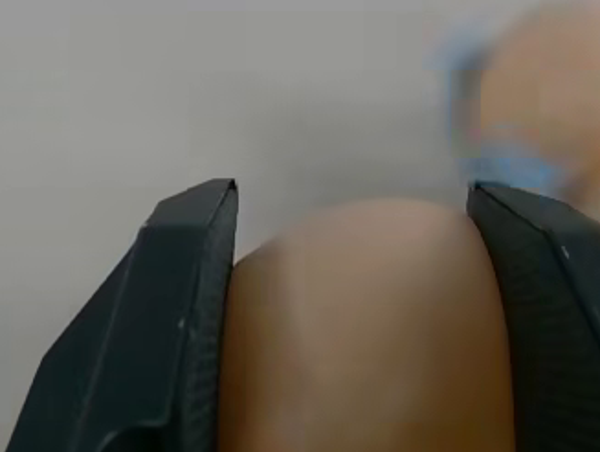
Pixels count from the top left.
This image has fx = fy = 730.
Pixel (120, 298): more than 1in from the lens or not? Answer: Yes
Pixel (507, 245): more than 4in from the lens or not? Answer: No
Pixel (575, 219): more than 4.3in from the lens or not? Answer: No
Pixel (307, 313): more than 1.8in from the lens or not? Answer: Yes
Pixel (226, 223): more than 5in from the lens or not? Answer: No
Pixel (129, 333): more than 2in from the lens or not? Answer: Yes
